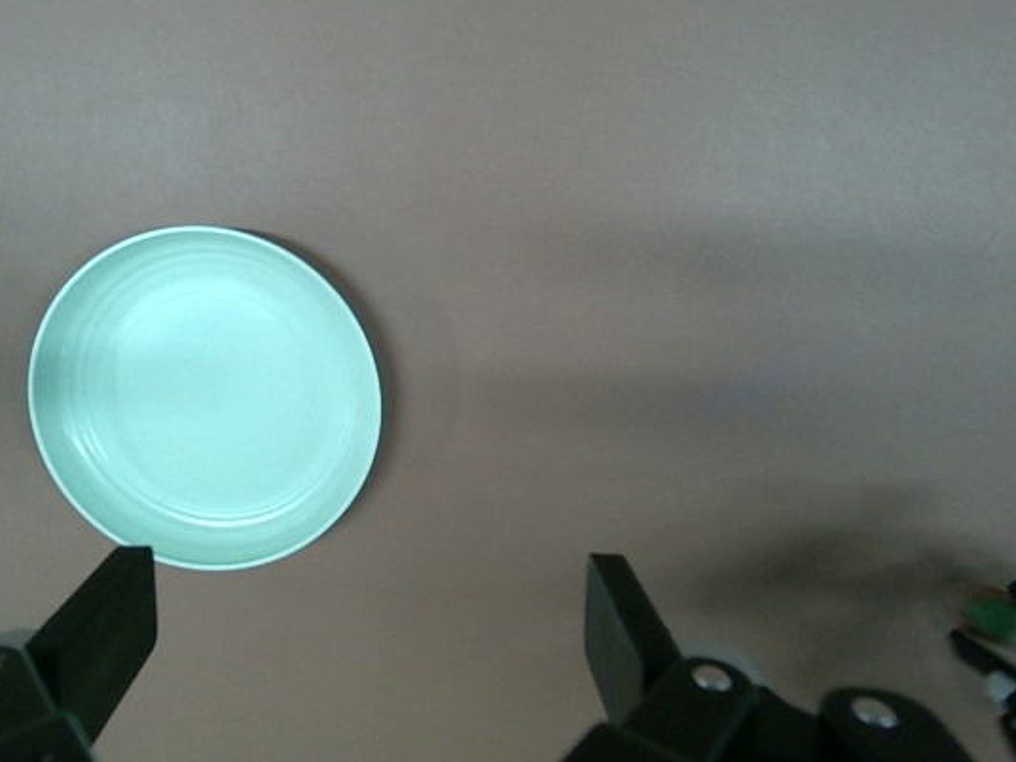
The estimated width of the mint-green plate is 7.9 inches.
